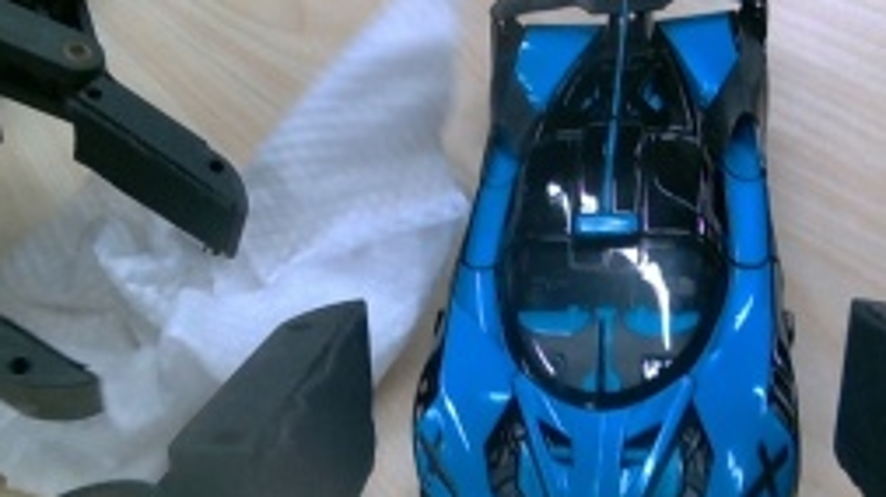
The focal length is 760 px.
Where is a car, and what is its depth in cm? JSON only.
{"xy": [607, 418], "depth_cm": 12.9}
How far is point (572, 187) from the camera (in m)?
0.152
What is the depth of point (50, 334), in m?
0.192
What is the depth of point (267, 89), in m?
0.245
